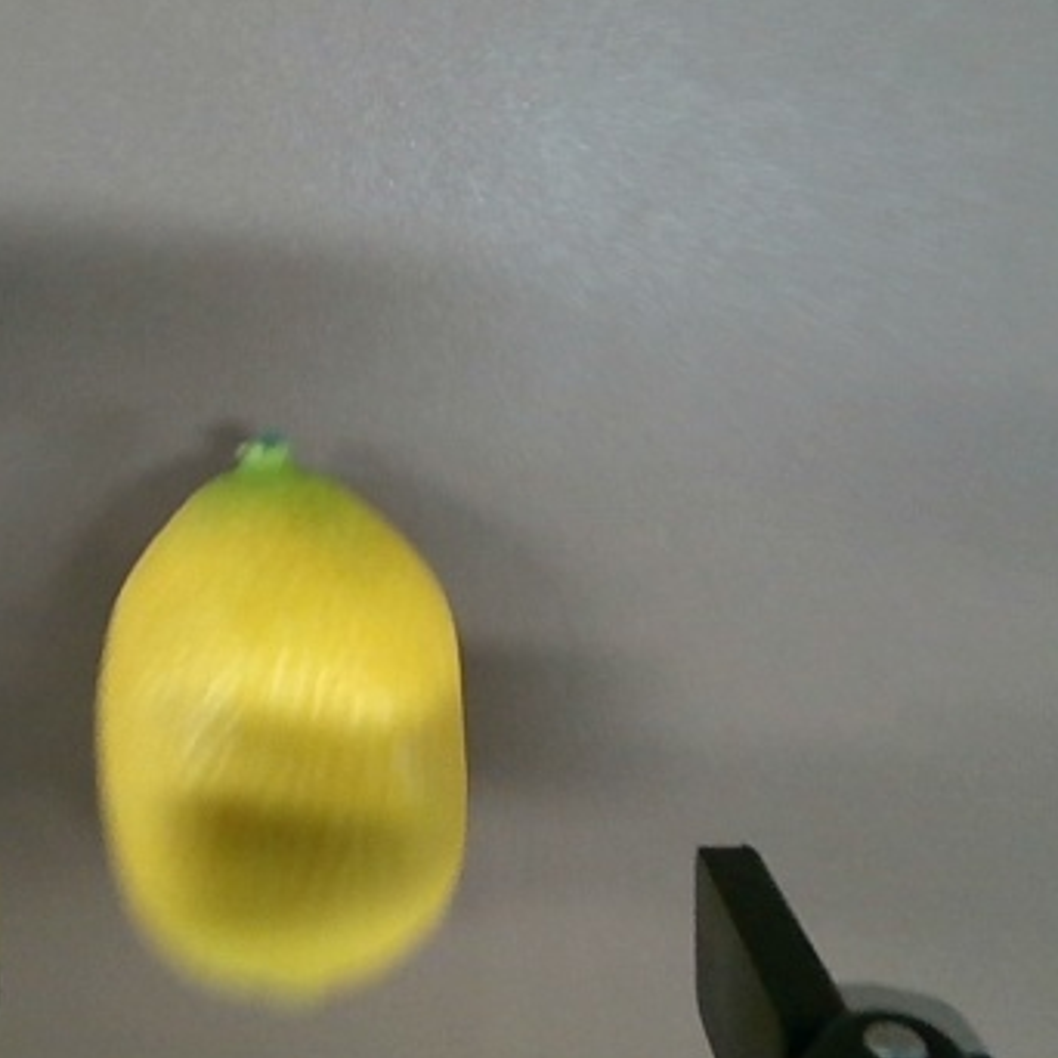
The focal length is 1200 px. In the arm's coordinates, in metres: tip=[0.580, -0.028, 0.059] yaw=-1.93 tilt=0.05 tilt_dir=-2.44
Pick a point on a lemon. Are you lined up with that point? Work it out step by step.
Lemon: at (276, 700)
Where the gripper would land: (347, 819)
Error right in the image ~ -0.010 m
Error up in the image ~ 0.019 m
Image right, in the arm's axes = (cos(yaw), sin(yaw)) = (cos(-1.93), sin(-1.93)) = (-0.352, -0.936)
Image up, in the arm's axes = (-sin(yaw), cos(yaw)) = (0.936, -0.352)
Move = error right * image right + error up * image up = -0.010 * (-0.352, -0.936) + 0.019 * (0.936, -0.352) = (0.021, 0.003) m
Target = tip + move = (0.580, -0.028) + (0.021, 0.003) = (0.601, -0.025) m
Distance to move = sqrt(0.021**2 + 0.003**2) = 0.021 m
Lined up (within 0.02 m)? 0.021 >= 0.02, so no
